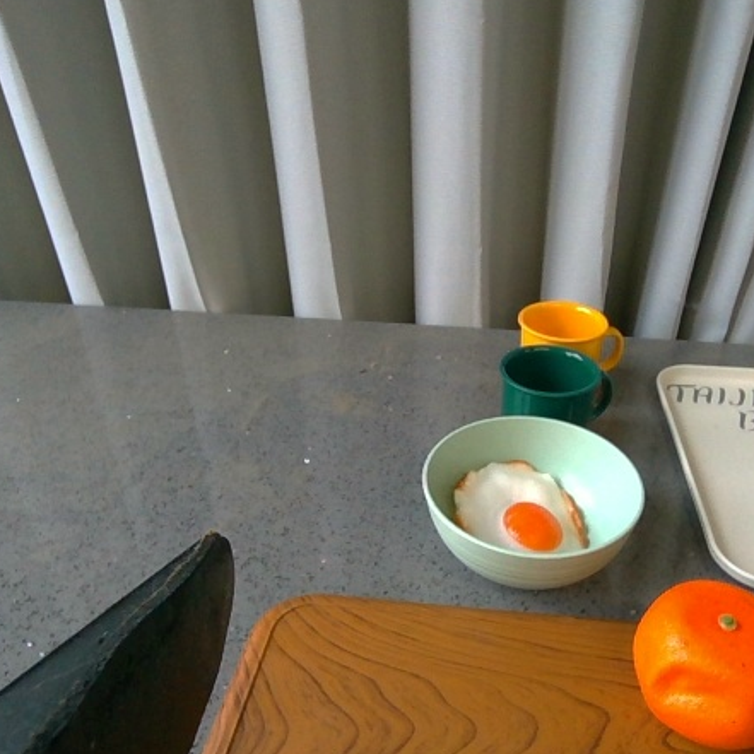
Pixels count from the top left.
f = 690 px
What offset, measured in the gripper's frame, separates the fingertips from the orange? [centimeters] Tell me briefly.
Looks like 10.9 centimeters to the right, 16.5 centimeters down and 11.9 centimeters forward.
